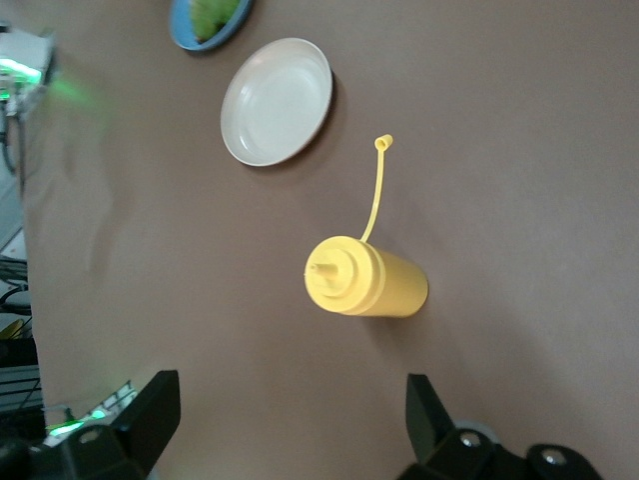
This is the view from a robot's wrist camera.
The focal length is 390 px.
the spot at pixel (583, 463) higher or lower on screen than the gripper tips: Lower.
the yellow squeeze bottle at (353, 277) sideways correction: Right: 0.036 meters.
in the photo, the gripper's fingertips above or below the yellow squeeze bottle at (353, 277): Below.
